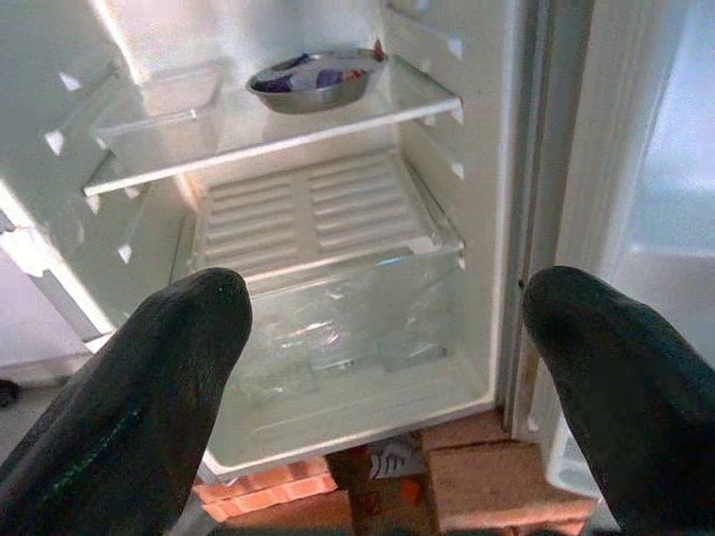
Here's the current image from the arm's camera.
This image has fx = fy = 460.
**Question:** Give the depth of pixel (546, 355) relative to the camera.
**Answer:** 96 mm.

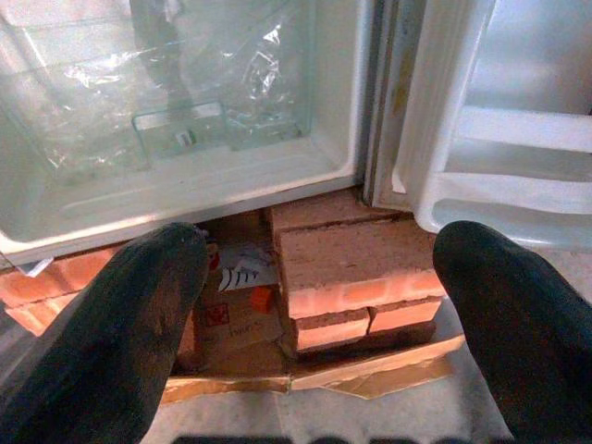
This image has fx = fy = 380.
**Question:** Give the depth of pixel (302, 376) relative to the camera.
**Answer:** 475 mm.

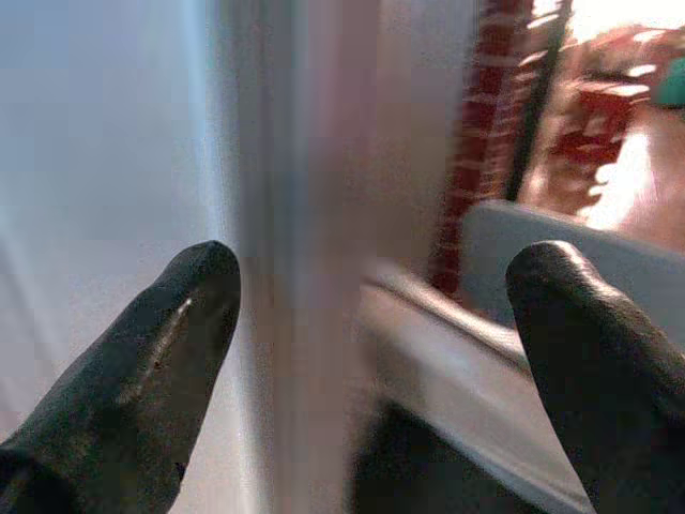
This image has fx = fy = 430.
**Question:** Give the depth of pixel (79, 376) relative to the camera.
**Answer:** 61 mm.

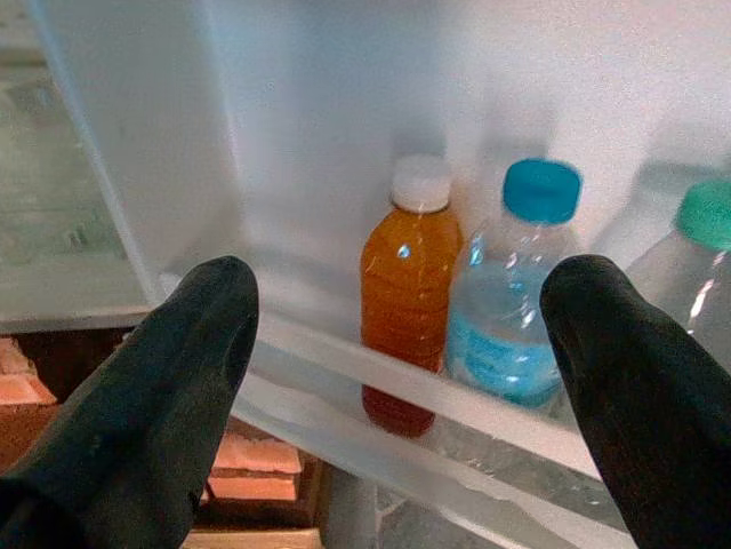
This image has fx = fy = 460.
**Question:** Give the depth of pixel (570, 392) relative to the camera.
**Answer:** 90 mm.

